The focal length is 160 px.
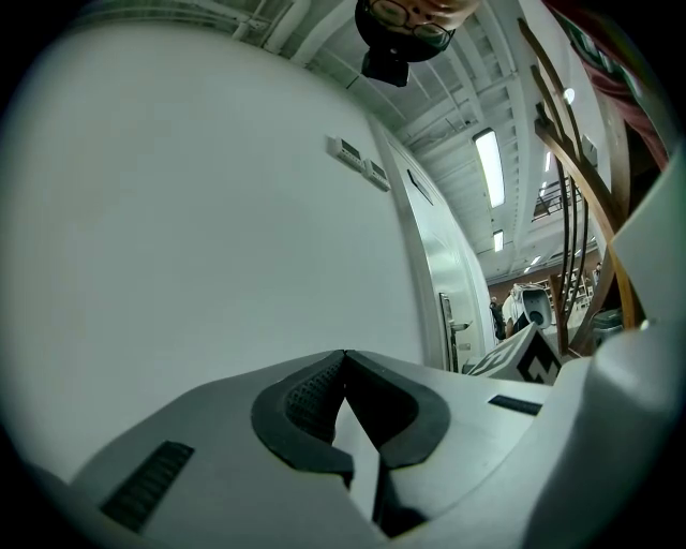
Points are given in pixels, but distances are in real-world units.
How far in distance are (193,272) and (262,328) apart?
87mm

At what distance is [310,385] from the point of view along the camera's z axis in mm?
67

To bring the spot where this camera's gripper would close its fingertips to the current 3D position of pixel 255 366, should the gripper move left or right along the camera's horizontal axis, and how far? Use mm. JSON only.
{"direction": "left", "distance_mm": 94}

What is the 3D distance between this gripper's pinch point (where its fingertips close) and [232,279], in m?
0.134

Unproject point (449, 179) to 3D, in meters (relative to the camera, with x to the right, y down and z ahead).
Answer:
(1.216, -1.078, 1.504)

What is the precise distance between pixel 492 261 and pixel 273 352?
357.9 centimetres

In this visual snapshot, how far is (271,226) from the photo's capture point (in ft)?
0.624

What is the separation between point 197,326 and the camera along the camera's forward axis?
11.2 centimetres

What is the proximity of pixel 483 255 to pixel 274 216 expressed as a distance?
11.142 feet

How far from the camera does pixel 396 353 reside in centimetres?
28.0

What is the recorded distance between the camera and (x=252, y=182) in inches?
7.26

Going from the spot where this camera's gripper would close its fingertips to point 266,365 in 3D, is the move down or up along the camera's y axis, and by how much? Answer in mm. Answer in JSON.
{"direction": "down", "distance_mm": 39}

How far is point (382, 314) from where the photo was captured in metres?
0.284

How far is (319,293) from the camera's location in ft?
0.692

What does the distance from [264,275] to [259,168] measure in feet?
0.529

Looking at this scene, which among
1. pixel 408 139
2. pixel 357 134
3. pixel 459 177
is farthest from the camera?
pixel 459 177

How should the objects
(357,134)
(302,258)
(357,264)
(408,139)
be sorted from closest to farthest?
(302,258)
(357,264)
(357,134)
(408,139)

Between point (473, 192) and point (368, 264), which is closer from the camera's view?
point (368, 264)

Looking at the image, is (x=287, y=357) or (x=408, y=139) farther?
(x=408, y=139)

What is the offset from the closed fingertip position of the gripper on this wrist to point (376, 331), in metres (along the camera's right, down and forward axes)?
(0.048, 0.046, 0.152)

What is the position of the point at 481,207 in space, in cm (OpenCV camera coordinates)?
(181.7, -87.0, 165.5)

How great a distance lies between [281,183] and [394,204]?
379 millimetres

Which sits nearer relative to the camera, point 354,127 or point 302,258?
point 302,258

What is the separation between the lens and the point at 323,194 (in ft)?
0.888

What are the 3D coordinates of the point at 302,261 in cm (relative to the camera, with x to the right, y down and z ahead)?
(-5.3, -1.6, 20.7)

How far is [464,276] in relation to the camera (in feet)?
3.138

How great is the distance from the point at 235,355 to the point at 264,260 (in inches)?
4.11
